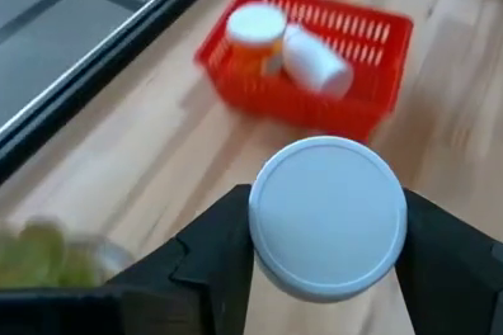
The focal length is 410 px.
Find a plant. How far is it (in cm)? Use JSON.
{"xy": [31, 258], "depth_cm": 19.4}
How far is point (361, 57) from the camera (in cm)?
37.3
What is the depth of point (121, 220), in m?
0.290
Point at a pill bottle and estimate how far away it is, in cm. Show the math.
Position in the image: (328, 217)
Endpoints: (327, 136), (327, 302)
Size in the image = 302 - 136 = 166 px
Physical size ≈ 3.8 cm
Distance from the camera = focal length × physical size / size in the image = 410 × 3.8 / 166 = 9.4 cm
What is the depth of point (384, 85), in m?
0.346
